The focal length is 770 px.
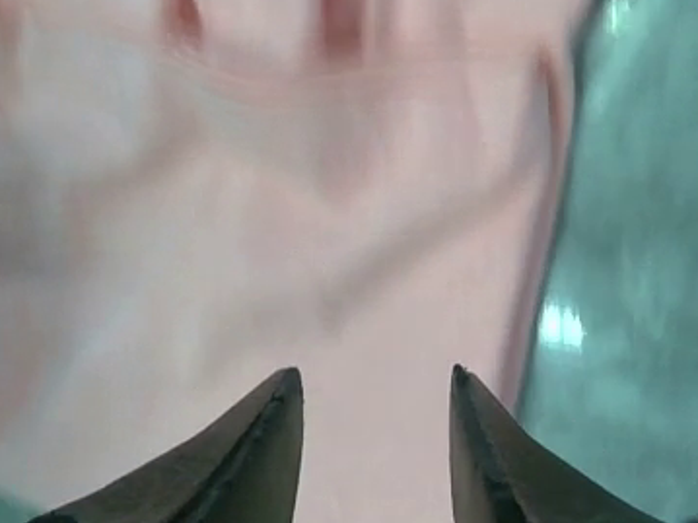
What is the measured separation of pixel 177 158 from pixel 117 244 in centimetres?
4.7

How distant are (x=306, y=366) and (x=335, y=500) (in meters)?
0.05

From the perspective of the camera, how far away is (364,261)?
0.25 metres

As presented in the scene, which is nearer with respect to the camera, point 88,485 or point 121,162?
point 121,162

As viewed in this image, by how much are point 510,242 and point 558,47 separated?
5.5 centimetres

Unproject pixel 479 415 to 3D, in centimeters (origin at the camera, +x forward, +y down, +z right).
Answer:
(11.4, 2.3, 2.0)

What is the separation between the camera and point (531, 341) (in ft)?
0.73

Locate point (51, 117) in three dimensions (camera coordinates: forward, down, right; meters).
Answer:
(0.306, -0.056, -0.115)

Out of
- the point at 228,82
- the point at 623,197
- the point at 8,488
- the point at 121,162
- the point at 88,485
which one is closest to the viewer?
the point at 623,197

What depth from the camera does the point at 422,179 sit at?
0.756 ft

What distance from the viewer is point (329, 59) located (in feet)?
0.78

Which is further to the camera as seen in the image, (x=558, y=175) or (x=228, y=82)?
(x=228, y=82)

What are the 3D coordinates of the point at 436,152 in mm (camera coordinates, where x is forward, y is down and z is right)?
(226, -32, 26)

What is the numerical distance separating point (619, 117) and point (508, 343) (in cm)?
7.1

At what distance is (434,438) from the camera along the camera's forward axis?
0.784ft

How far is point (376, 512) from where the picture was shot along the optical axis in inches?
10.05

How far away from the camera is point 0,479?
349 millimetres

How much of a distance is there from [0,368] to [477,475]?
0.982ft

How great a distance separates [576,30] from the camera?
0.666 ft

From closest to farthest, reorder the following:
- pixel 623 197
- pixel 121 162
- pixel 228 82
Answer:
pixel 623 197 < pixel 228 82 < pixel 121 162

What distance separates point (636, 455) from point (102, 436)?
212 millimetres

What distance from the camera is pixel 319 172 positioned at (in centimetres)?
24.6

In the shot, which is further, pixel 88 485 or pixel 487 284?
pixel 88 485
